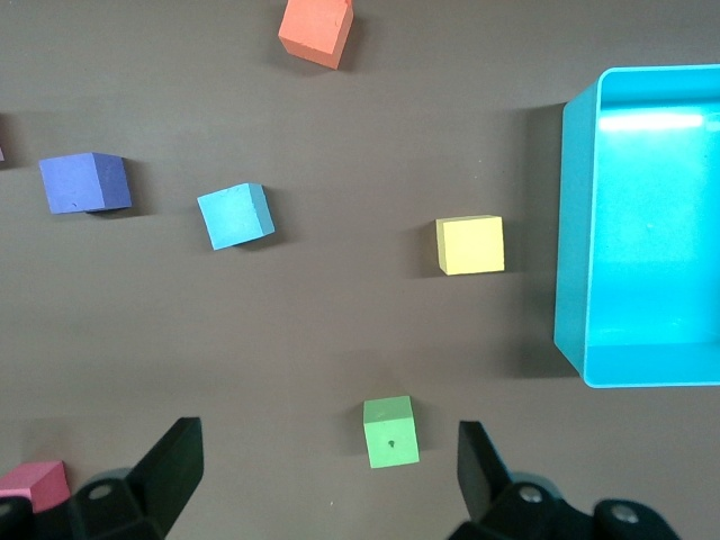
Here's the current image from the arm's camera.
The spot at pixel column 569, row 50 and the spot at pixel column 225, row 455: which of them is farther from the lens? spot at pixel column 225, row 455
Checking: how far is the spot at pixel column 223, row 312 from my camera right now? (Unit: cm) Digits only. 56.1
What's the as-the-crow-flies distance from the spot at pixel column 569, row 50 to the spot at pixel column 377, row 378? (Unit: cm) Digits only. 46.0
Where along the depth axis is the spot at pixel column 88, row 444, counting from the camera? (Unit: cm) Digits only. 59.5
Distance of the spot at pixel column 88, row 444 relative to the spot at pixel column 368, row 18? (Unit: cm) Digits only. 66.3
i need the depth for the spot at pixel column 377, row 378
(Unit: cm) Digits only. 57.2
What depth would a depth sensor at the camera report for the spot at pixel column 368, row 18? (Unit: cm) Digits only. 49.8
